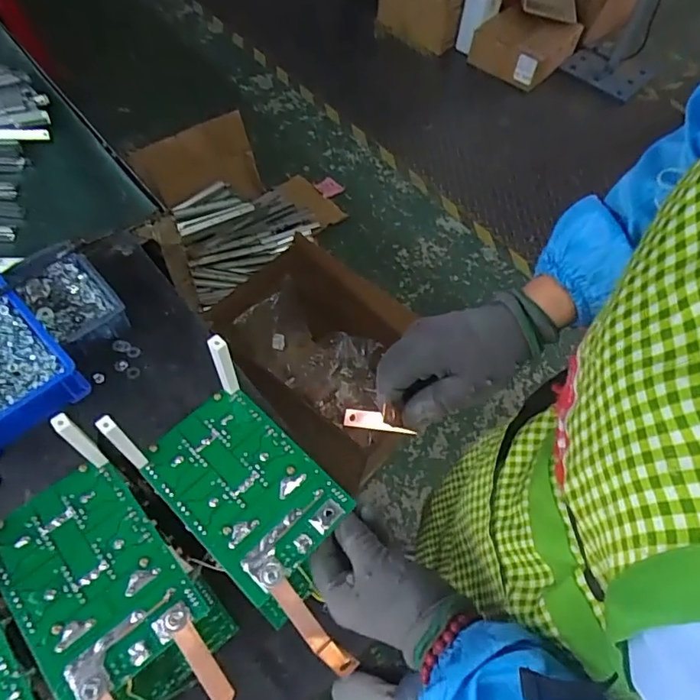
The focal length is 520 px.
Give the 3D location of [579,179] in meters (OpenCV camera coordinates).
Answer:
(0.813, -0.602, 1.843)

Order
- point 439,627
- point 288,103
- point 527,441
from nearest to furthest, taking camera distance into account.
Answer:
point 439,627 → point 527,441 → point 288,103

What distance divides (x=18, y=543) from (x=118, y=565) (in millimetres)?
82

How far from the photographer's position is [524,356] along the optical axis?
388mm

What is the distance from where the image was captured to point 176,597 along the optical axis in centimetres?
40.1

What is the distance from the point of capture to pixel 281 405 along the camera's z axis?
46.46 inches

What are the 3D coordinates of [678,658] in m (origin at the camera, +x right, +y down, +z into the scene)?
(0.109, 0.102, 0.172)

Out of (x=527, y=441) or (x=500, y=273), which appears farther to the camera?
(x=500, y=273)

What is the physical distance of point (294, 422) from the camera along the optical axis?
1205 mm

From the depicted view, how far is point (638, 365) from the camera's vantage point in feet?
0.685

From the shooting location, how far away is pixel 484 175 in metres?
1.853

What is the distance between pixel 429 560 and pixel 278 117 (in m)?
1.780

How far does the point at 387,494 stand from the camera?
128.5 centimetres

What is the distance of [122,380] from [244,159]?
1203 millimetres

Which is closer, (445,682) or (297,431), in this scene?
(445,682)

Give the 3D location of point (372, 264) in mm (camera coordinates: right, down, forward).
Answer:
(73, -276, 1689)

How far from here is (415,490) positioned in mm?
1295

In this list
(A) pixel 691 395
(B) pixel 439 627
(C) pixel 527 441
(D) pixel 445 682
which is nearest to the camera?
(A) pixel 691 395

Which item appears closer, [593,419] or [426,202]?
[593,419]

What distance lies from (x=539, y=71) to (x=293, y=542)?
226.3 centimetres

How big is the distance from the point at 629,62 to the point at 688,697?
2.782 meters

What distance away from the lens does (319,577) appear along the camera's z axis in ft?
1.354

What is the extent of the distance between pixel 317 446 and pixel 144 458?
0.809 metres
